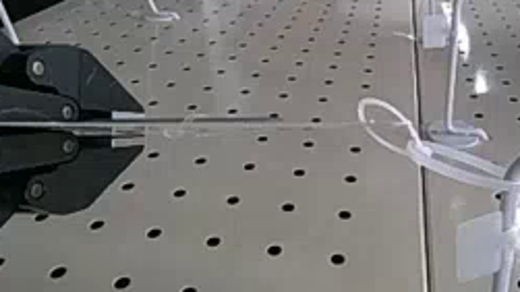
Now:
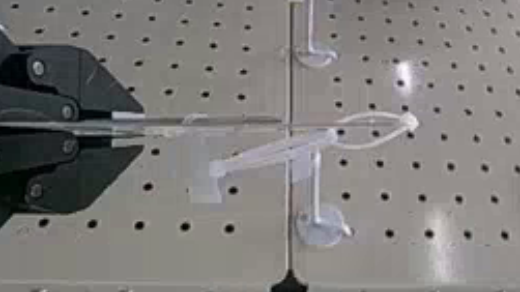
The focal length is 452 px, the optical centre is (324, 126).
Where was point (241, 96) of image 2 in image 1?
[349, 178]
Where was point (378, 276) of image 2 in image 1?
out of view
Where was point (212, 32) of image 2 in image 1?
[316, 107]
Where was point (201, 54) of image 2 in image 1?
[300, 128]
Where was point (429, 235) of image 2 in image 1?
out of view
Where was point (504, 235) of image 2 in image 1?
out of view
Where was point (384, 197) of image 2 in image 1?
out of view
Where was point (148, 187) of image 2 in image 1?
out of view
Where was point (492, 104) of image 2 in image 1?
out of view
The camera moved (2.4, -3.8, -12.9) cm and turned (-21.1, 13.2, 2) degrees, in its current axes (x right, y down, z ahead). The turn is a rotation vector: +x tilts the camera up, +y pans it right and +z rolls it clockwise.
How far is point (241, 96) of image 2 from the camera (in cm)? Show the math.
In image 1: (349, 178)
Lens distortion: small
Without the rotation = (349, 178) rotated by (21.1, -13.2, -2) degrees = (241, 9)
Parallax in y = 9 - 96 = -87 px
Pixels from centre = 9 - 126 = -117 px
Depth = (focal length * move down - pixels from centre * move ahead) / parallax = (452 * (-3.8) - (-117) * (-12.9)) / (-87) = (-1717.6 - 1509.3) / (-87) = -3226.9 / (-87) = 37.1 cm
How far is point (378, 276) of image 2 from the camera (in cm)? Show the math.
In image 1: out of view, so can't triangulate
Depth ≈ 29.5 cm
